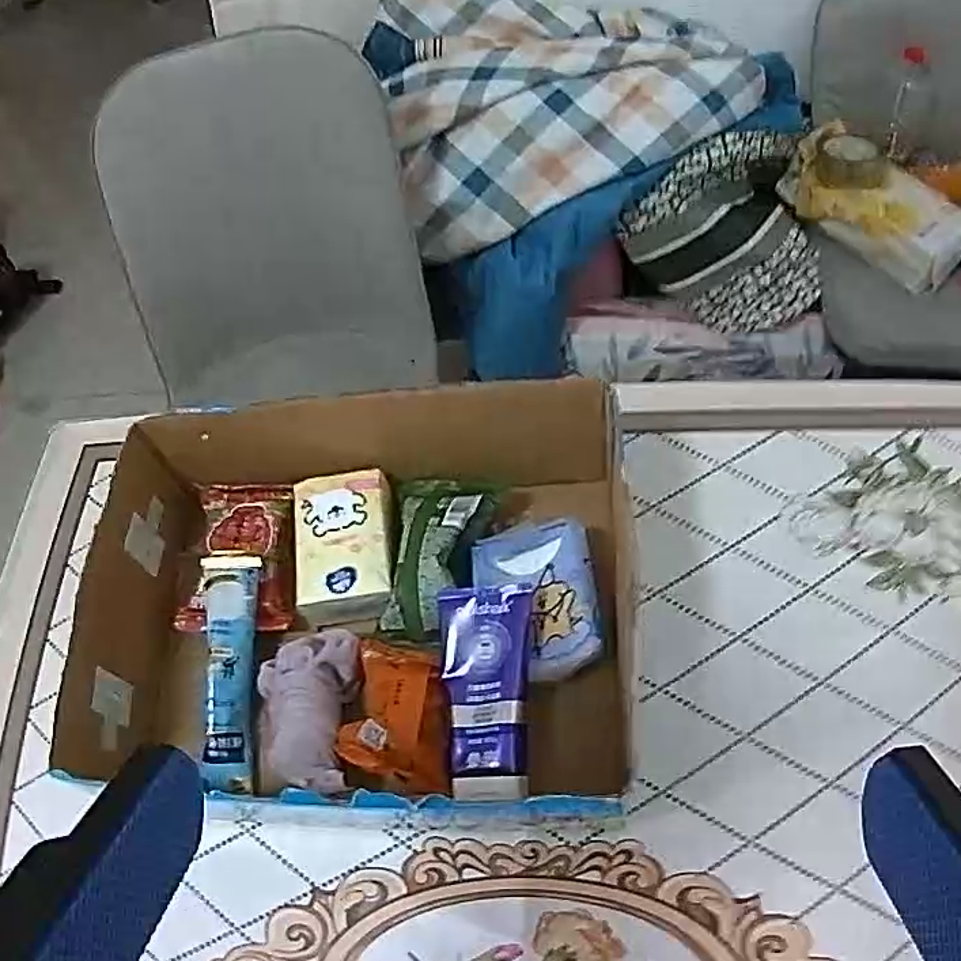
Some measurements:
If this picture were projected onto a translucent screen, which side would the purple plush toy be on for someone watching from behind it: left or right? right
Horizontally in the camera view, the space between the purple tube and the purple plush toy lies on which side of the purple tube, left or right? left
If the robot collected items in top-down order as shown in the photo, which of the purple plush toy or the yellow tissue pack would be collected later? the purple plush toy
